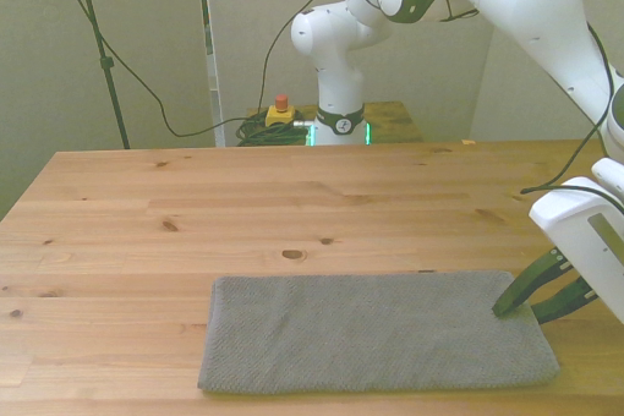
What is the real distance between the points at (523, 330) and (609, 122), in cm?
25.8
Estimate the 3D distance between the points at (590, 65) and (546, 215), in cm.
28.7
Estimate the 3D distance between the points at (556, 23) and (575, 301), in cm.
35.2
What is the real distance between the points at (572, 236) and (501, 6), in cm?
32.4
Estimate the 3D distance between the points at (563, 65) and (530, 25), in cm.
8.4
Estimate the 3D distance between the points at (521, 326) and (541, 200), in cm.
16.2
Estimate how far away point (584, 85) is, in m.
0.647
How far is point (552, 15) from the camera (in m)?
0.613
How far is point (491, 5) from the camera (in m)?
0.654
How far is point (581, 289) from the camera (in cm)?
54.5
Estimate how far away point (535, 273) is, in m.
0.533
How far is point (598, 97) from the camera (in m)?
0.637
